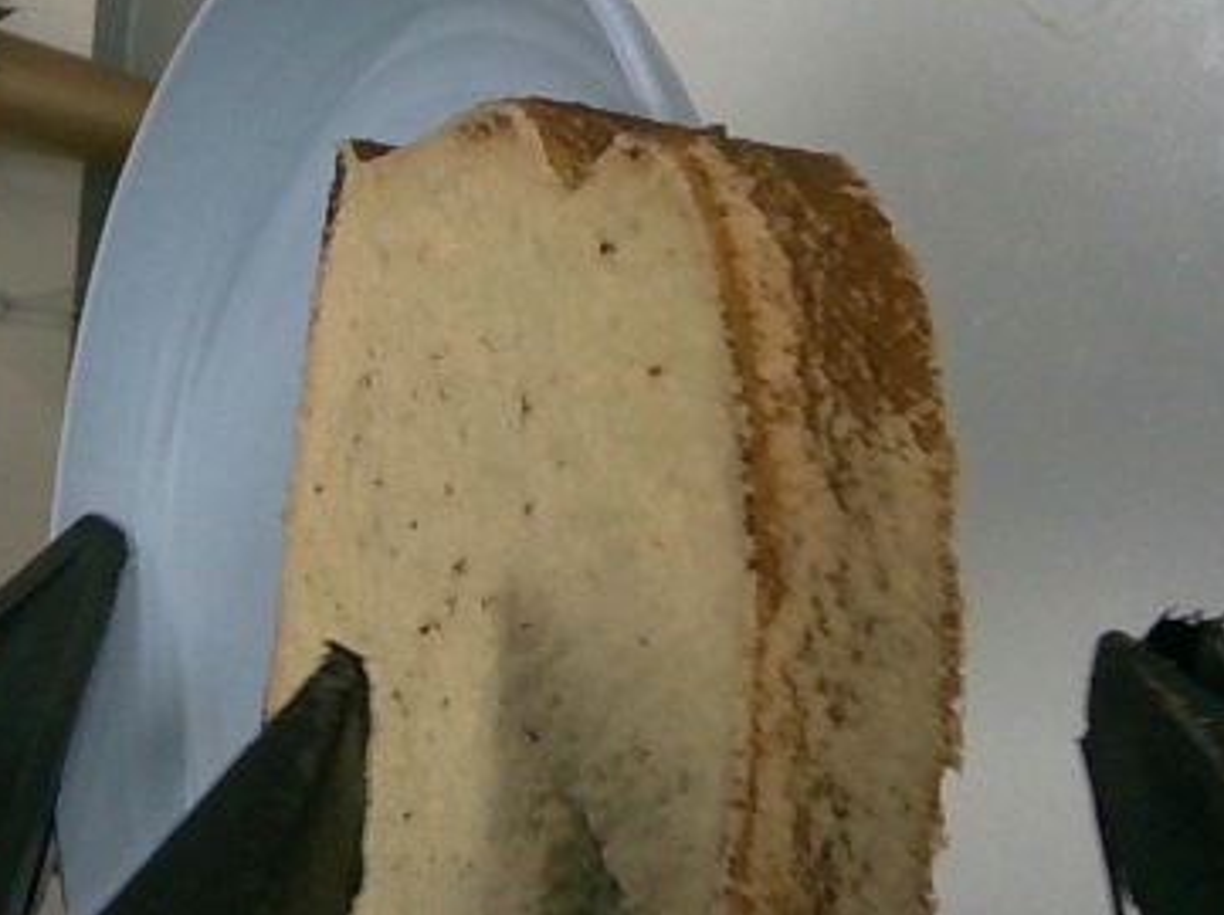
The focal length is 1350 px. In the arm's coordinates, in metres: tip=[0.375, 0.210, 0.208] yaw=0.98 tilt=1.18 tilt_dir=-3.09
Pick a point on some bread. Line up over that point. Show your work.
Bread: at (622, 526)
Spot straight below the gripper: (662, 670)
Gap right in the image ≈ 0.000 m
Gap up in the image ≈ 0.009 m
Image right, in the arm's axes = (cos(yaw), sin(yaw)) = (cos(0.98), sin(0.98)) = (0.557, 0.830)
Image up, in the arm's axes = (-sin(yaw), cos(yaw)) = (-0.830, 0.557)
Move = gap right × image right + gap up × image up = 0.000 × (0.557, 0.830) + 0.009 × (-0.830, 0.557) = (-0.007, 0.005) m
New position = tip + move = (0.375, 0.210) + (-0.007, 0.005) = (0.368, 0.215) m
Distance to move = √((-0.007)² + 0.005²) = 0.009 m
Lined up already (within 0.02 m)? 0.009 < 0.02, so yes
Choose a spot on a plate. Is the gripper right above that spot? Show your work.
Plate: at (201, 323)
Spot straight below the gripper: (662, 670)
Gap right in the image ≈ -0.169 m
Gap up in the image ≈ 0.079 m
Image right, in the arm's axes = (cos(yaw), sin(yaw)) = (cos(0.98), sin(0.98)) = (0.557, 0.830)
Image up, in the arm's axes = (-sin(yaw), cos(yaw)) = (-0.830, 0.557)
Move = gap right × image right + gap up × image up = -0.169 × (0.557, 0.830) + 0.079 × (-0.830, 0.557) = (-0.160, -0.096) m
New position = tip + move = (0.375, 0.210) + (-0.160, -0.096) = (0.215, 0.114) m
Distance to move = √((-0.160)² + (-0.096)²) = 0.187 m
Lined up (within 0.02 m)? 0.187 ≥ 0.02, so no
